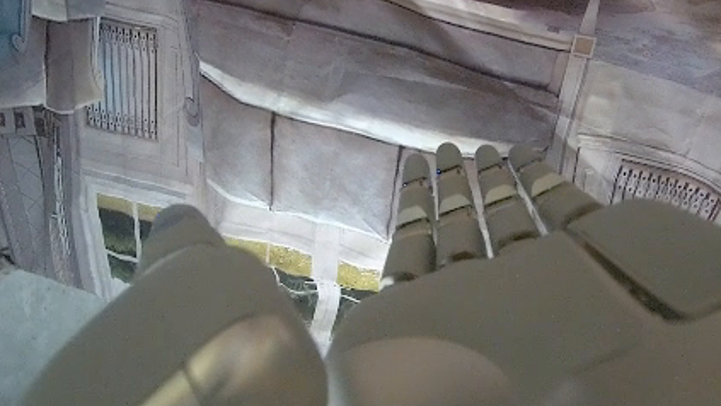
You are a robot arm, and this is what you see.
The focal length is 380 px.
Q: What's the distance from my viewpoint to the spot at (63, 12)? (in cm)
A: Approx. 73.8 centimetres.
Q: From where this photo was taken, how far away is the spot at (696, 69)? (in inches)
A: Approx. 15.4 inches.
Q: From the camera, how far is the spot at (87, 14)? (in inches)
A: Approx. 27.9 inches.
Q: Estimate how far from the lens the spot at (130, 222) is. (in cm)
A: Approx. 83.9 centimetres.
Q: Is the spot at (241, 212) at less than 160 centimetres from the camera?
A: Yes.
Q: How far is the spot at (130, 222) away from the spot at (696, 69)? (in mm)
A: Approx. 972 millimetres.
